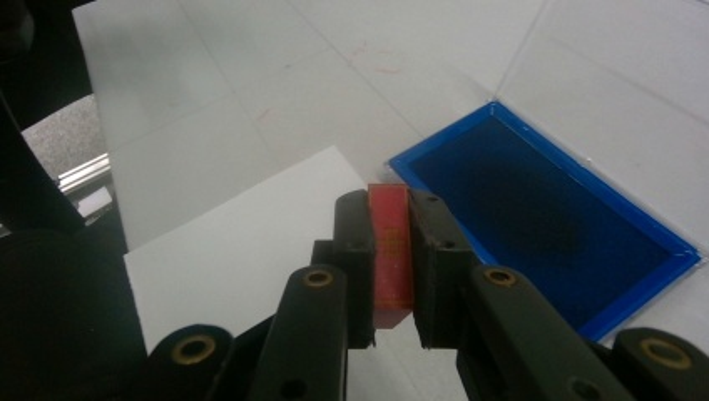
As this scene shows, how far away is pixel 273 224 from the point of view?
0.727 feet

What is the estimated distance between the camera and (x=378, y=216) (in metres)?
0.10

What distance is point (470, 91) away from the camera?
261mm

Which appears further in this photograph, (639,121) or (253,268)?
(639,121)

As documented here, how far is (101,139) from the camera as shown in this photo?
4.053 ft

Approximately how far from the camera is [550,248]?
0.577 feet

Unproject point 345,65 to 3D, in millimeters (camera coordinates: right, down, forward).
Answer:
(-7, -109, 294)

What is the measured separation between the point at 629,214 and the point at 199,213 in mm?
242

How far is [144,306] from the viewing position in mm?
203

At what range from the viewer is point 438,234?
0.08 m

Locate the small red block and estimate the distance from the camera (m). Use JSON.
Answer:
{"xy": [390, 254], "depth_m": 0.092}

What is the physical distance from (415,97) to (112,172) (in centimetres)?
22.7

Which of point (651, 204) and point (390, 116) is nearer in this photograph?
point (651, 204)

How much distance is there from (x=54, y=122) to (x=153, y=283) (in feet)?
4.97

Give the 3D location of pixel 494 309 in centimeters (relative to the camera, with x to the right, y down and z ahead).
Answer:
(2.4, 1.9, 6.2)

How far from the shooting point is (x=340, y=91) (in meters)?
0.28

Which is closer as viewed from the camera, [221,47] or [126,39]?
[221,47]

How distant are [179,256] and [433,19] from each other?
0.901ft
